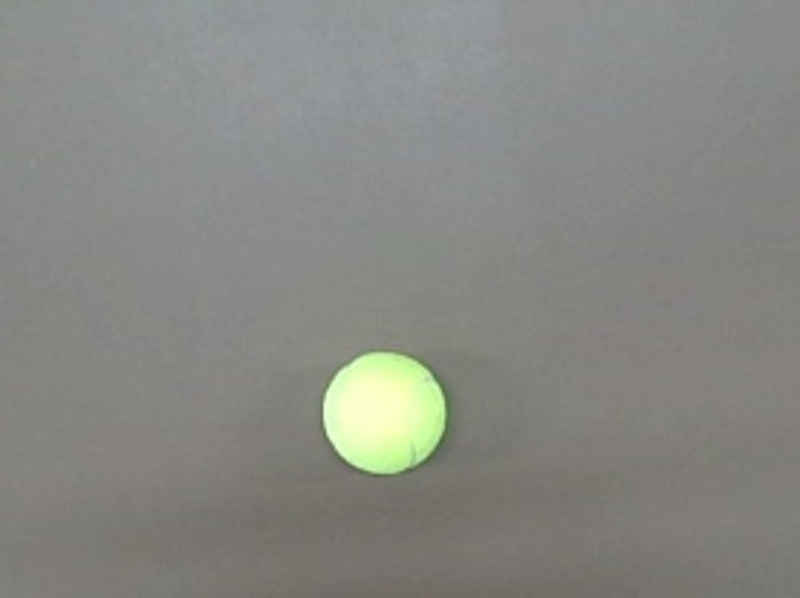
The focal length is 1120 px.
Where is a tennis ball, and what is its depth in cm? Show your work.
Location: (382, 408)
Opposite edges: (324, 413), (446, 413)
Apparent size = 446 - 324 = 122 px
Real size ≈ 6.5 cm
Depth = focal length · real size / apparent size = 1120 · 6.5 / 122 = 59.7 cm
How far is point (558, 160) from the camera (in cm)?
62.2
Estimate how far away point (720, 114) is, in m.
0.62
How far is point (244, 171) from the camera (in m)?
0.62
